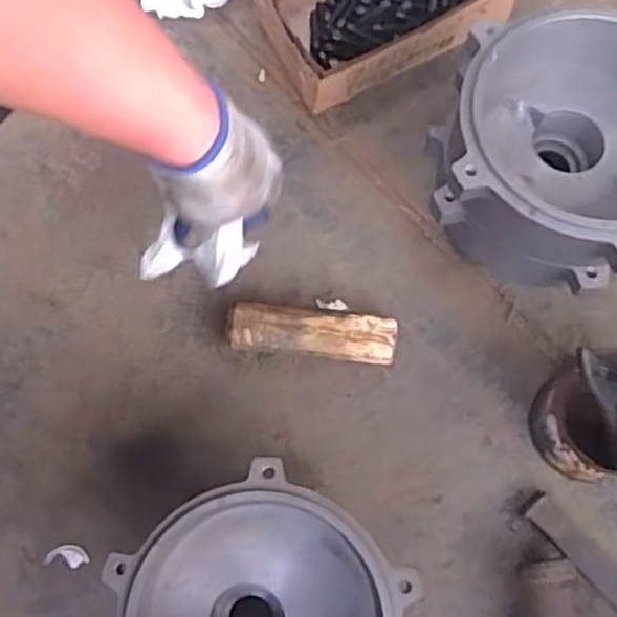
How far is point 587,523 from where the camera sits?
0.618 metres

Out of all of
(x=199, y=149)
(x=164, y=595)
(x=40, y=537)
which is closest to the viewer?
(x=199, y=149)

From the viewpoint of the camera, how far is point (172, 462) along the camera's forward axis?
2.077 ft

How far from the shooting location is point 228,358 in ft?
2.170

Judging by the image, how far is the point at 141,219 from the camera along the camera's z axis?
27.75 inches

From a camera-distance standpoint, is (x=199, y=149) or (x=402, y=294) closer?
(x=199, y=149)

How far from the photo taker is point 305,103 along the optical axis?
733mm

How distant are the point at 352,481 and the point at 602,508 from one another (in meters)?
0.215

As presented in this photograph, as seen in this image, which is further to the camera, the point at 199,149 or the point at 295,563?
the point at 295,563

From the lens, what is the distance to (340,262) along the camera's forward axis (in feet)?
2.265

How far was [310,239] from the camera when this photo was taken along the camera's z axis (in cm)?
69.6

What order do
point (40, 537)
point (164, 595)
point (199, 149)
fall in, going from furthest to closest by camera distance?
point (40, 537) > point (164, 595) > point (199, 149)

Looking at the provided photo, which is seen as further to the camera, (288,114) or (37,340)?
(288,114)

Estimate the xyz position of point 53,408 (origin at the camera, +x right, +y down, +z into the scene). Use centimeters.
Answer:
(-23.1, 9.0, 64.9)

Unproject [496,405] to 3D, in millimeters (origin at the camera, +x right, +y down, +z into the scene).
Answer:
(168, 88, 654)

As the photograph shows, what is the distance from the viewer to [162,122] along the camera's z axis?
1.349 ft

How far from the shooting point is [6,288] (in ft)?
2.245

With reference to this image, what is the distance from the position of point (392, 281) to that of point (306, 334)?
111mm

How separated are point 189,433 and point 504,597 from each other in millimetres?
301

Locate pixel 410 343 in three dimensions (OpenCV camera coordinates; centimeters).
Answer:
(9.2, 3.2, 66.5)

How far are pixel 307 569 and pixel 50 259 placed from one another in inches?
14.81

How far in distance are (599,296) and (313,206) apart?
0.281 meters

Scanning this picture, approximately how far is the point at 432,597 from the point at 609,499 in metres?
0.175
